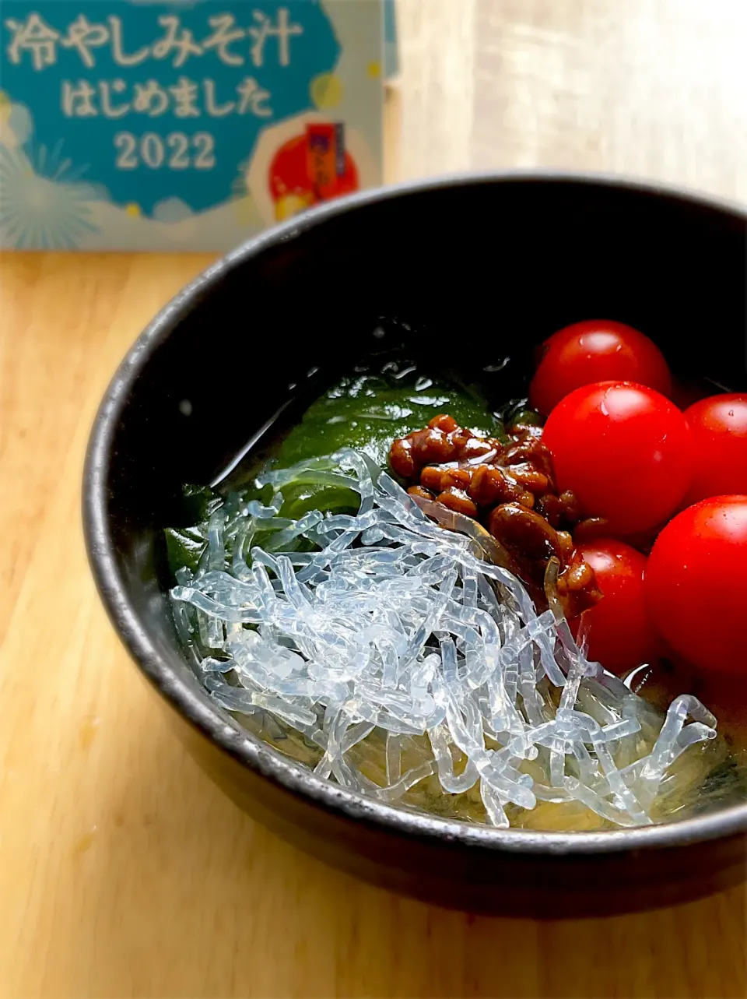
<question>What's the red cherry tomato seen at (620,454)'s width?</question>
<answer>Around 2.6 cm, I'd say.</answer>
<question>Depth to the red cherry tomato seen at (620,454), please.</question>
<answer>The depth is 23.9 cm.</answer>
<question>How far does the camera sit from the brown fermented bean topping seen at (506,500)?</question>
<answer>Somewhere near 24.1 cm.</answer>
